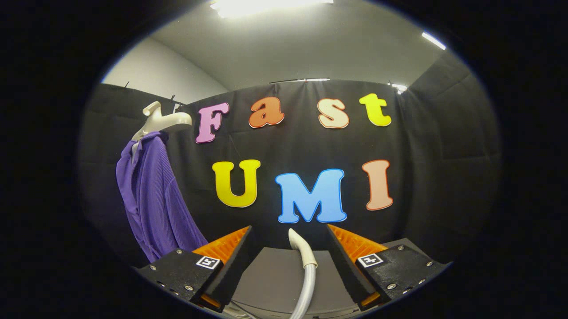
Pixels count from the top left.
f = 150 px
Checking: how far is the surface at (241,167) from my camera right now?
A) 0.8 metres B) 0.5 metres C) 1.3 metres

A)

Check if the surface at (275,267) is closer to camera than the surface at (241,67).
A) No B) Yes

B)

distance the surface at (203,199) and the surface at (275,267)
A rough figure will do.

0.7 metres

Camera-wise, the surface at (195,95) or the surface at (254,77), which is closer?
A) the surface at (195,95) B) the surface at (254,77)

A)

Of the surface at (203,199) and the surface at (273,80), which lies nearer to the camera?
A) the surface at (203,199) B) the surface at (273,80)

A)

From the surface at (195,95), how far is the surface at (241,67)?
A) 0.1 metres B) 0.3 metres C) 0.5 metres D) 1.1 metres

D)

